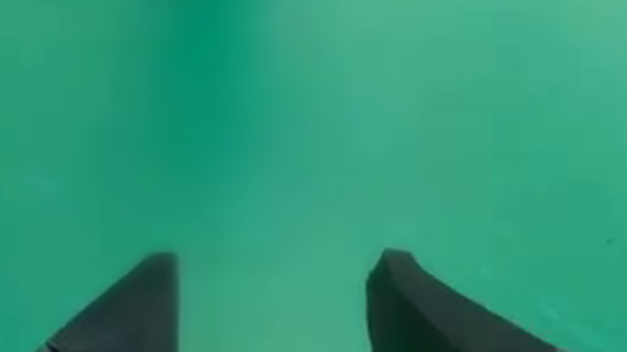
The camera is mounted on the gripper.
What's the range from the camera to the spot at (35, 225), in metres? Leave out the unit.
0.225
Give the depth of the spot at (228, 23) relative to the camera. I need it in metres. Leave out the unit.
0.302
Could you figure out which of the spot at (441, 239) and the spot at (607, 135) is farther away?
spot at (607, 135)
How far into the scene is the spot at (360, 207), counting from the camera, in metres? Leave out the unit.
0.259
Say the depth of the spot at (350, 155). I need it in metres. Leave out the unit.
0.273
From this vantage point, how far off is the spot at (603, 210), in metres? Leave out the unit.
0.285
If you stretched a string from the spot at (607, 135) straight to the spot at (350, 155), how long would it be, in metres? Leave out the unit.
0.110
